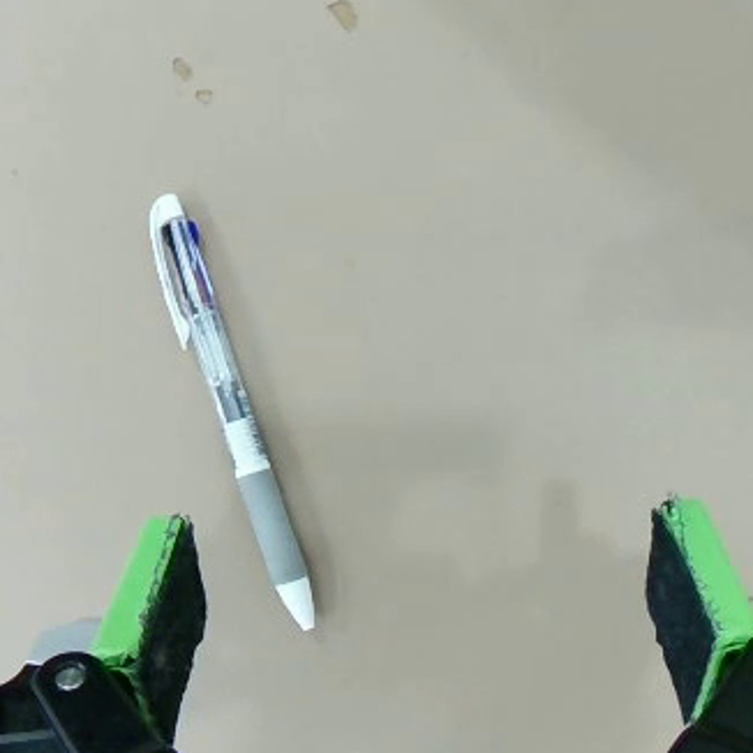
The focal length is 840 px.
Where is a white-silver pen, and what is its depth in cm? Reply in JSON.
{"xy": [229, 405], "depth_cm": 24.6}
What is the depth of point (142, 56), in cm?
27.1
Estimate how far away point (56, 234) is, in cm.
26.9
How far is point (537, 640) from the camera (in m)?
0.23
